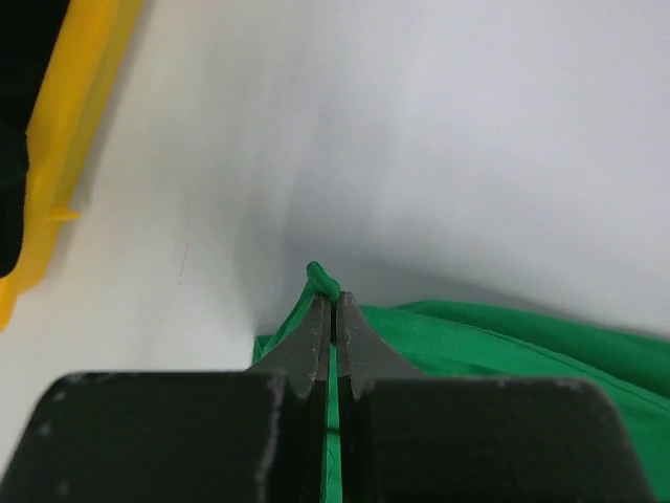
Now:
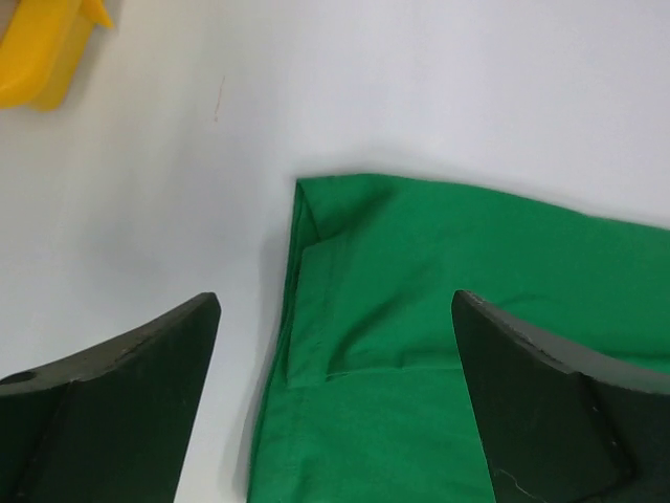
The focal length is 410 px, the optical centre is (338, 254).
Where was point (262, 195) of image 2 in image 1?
[223, 353]
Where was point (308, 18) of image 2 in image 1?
[271, 180]
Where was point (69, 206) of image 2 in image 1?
[54, 369]
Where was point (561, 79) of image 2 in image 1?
[548, 219]
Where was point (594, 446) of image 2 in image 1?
on the gripper
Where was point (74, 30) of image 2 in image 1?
[45, 231]
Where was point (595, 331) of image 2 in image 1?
hidden
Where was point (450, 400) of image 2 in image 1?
out of view
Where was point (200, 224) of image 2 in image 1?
hidden
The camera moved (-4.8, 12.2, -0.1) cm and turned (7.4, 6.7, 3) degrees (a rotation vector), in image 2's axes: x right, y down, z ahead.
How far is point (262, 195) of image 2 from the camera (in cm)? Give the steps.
Same point in image 1: (223, 353)
Lens distortion: small
Corrected for the turn = (223, 353) rotated by (-7.4, -6.7, -3) degrees = (170, 425)
Parallax in y = 425 - 195 = 230 px
Pixels from centre = 425 - 254 = 171 px
Depth = (focal length × move down - pixels from centre × move ahead) / parallax = (410 × 12.2 - 171 × (-0.1)) / 230 = (5002 - (-17.1)) / 230 = 5019.1 / 230 = 21.8 cm
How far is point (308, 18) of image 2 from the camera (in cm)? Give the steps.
Same point in image 1: (271, 180)
Lens distortion: small
Corrected for the turn = (271, 180) rotated by (-7.4, -6.7, -3) degrees = (219, 237)
Parallax in y = 237 - 18 = 219 px
Pixels from centre = 237 - 254 = -17 px
Depth = (focal length × move down - pixels from centre × move ahead) / parallax = (410 × 12.2 - (-17) × (-0.1)) / 219 = (5002 - 1.7) / 219 = 5000.3 / 219 = 22.8 cm
